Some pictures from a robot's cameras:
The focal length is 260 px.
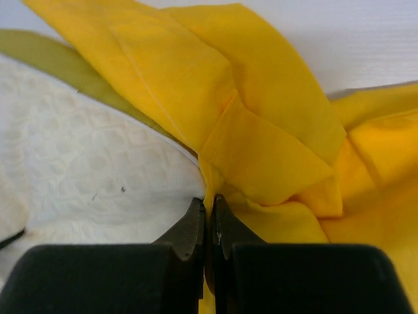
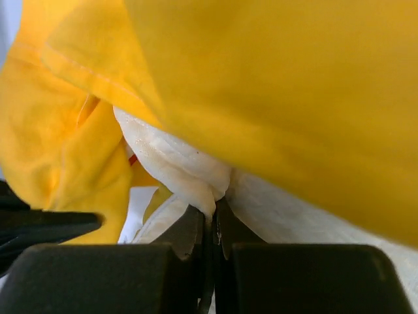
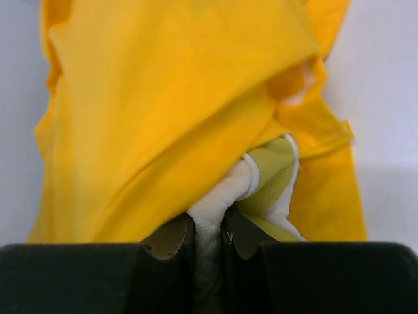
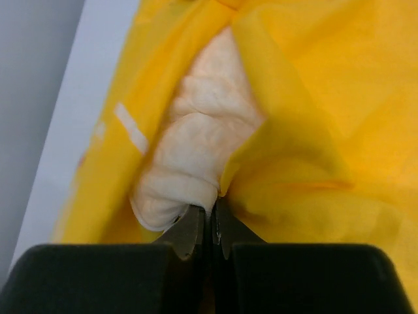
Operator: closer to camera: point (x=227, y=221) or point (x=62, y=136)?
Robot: Point (x=227, y=221)
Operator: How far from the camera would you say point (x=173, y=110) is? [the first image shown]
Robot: 14.5 cm
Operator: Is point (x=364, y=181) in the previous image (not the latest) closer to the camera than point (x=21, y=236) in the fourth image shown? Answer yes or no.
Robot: Yes
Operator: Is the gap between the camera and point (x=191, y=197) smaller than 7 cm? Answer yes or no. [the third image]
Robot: No
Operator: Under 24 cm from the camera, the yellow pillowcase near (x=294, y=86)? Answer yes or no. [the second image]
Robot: Yes
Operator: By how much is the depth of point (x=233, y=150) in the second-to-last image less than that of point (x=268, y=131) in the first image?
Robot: 2.5 cm
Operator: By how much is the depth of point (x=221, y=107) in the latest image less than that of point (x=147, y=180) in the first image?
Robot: 2.3 cm
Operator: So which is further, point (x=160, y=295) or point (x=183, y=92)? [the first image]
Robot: Point (x=183, y=92)
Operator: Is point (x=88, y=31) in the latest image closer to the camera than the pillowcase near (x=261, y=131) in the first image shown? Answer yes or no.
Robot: No
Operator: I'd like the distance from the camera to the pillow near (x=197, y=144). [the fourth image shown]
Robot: 12.7 cm
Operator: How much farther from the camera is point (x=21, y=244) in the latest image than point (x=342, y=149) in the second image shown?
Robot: 31.2 cm
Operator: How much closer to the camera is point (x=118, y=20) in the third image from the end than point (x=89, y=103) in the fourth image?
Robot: 27.7 cm
